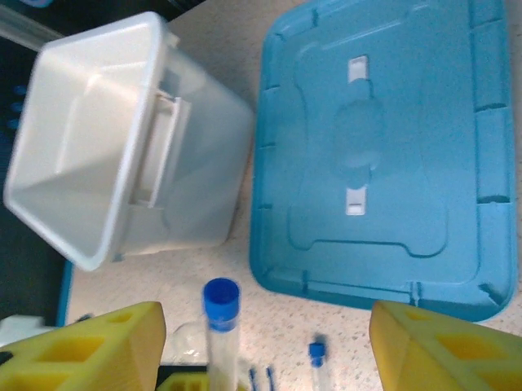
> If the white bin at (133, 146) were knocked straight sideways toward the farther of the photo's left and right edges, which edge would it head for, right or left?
right
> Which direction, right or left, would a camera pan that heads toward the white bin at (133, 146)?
left
